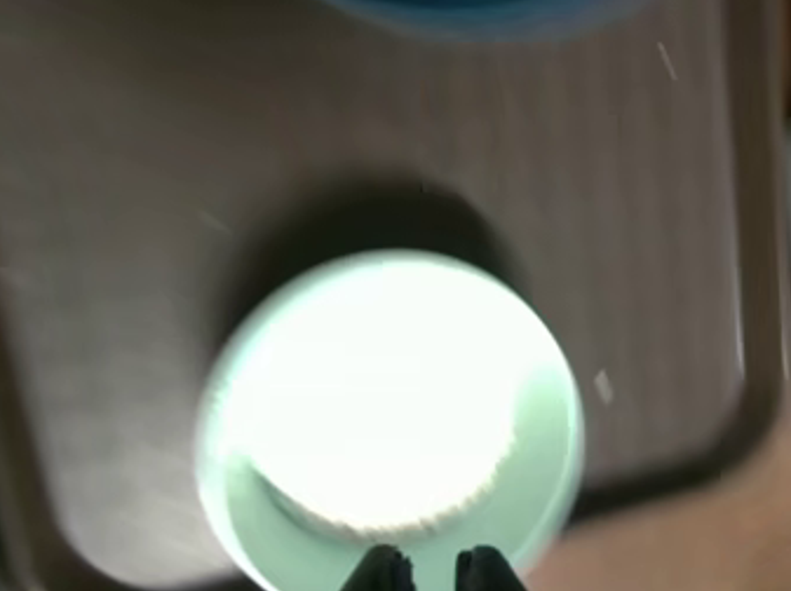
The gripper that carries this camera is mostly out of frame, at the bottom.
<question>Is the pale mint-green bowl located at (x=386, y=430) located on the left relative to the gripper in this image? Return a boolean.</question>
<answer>true</answer>
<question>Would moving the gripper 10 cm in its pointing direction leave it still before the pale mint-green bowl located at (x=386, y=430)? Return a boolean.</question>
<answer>true</answer>
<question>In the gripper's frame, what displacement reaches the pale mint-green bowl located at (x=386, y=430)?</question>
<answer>left by 1.4 cm; down by 8.8 cm; forward by 16.2 cm</answer>
